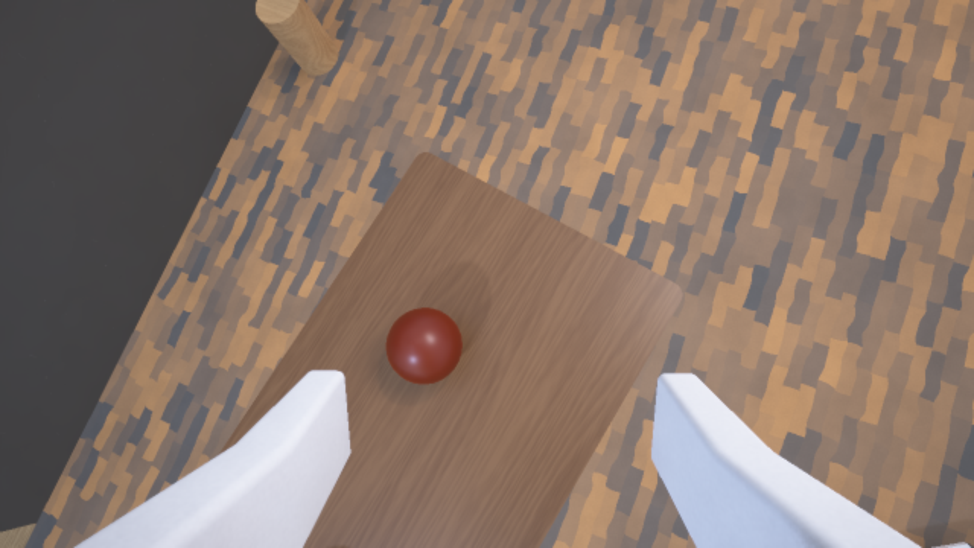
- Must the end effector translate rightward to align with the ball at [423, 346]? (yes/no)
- no
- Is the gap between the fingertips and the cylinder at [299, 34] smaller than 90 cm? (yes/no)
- yes
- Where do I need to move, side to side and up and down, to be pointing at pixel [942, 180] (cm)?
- right: 32 cm, up: 4 cm
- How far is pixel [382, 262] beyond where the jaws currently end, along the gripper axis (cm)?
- 30 cm
